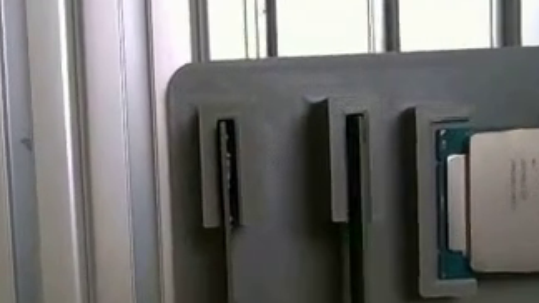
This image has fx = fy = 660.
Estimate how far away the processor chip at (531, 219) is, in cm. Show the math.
Actual size: about 4.3 cm
Opposite edges: (530, 128), (533, 271)
Apparent size = sqrt((533 - 530)^2 + (271 - 128)^2) = 143 px
Distance = focal length * actual size / apparent size = 660 * 4.3 / 143 = 19.8 cm
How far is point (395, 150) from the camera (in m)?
0.21
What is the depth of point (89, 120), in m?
0.22
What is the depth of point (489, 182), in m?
0.19
